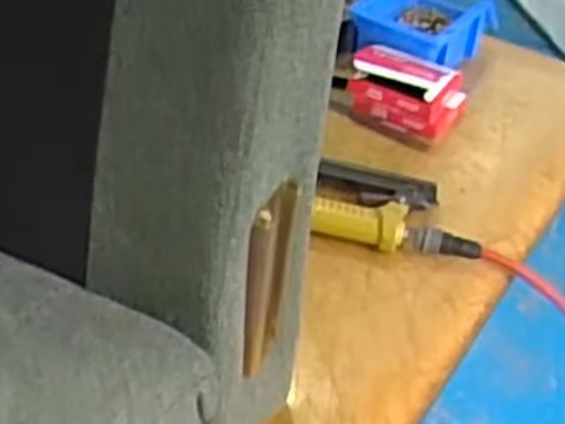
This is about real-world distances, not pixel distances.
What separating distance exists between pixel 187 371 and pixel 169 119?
148 mm

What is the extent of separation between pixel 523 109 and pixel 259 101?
2.290 feet

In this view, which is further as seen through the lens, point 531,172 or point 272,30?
point 531,172

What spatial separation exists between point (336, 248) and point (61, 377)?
45.5cm

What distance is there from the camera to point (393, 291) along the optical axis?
36.75 inches

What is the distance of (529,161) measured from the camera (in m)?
1.12

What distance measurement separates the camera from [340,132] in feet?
3.89

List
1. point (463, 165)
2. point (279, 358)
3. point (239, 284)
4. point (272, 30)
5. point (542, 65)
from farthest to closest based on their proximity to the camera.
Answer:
point (542, 65), point (463, 165), point (279, 358), point (239, 284), point (272, 30)

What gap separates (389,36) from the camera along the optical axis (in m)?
1.23

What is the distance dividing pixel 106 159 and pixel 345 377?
330 mm

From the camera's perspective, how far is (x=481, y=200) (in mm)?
1055

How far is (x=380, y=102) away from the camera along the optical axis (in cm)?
115.3

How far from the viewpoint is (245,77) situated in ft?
1.83

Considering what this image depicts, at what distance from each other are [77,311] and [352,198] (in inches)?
18.50

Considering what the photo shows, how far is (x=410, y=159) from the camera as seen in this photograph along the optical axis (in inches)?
44.31

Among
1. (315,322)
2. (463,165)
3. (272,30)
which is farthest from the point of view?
(463,165)

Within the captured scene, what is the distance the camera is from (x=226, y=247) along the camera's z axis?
0.60 metres

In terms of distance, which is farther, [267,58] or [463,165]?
[463,165]

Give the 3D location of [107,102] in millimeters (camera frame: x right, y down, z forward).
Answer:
(-102, -64, 599)

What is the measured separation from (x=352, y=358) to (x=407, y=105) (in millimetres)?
373

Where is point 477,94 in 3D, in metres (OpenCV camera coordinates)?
(0.234, -0.141, 1.213)

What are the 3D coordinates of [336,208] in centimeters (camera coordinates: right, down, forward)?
(5.1, -0.3, 97.5)

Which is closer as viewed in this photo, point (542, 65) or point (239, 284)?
point (239, 284)
